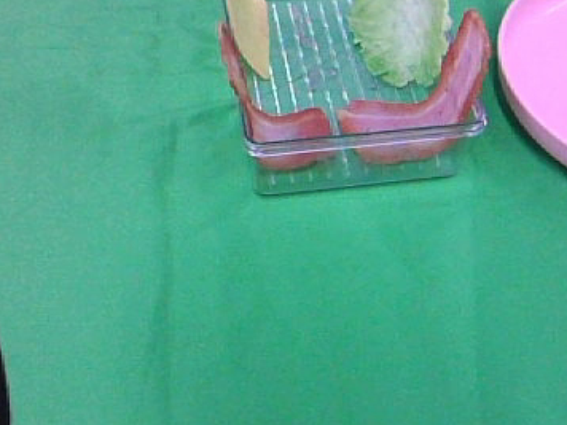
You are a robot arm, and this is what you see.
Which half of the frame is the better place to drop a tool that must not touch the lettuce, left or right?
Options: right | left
left

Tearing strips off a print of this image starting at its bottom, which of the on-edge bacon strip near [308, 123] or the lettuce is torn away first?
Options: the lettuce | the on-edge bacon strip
the on-edge bacon strip

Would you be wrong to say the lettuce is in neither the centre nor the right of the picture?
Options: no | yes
yes

